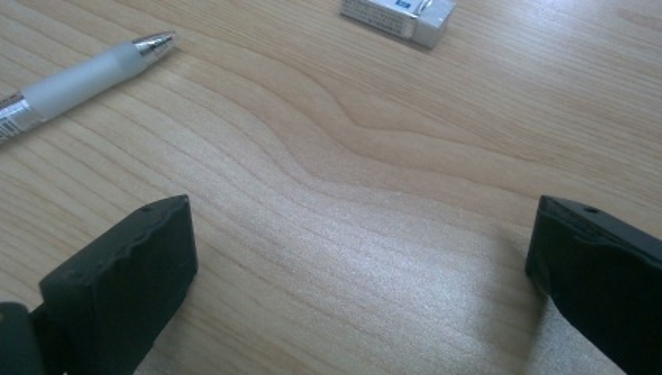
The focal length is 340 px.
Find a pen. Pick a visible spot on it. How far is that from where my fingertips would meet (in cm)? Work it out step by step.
Where the fingertips would meet: pixel (357, 207), depth: about 11.2 cm
Pen: pixel (58, 92), depth: about 11.5 cm
Ahead = object depth - fingertip depth = 11.5 - 11.2 = 0.3 cm
Right of the fingertips: about -10.2 cm
Down from the fingertips: about -3.9 cm
Distance = sqrt(ahead^2 + right^2 + down^2) = sqrt(0.3^2 + (-10.2)^2 + (-3.9)^2) = 10.9 cm
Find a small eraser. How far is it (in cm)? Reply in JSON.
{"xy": [409, 19], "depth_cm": 13.0}
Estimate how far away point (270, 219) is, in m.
0.104
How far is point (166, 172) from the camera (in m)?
0.111
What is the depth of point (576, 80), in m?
0.129
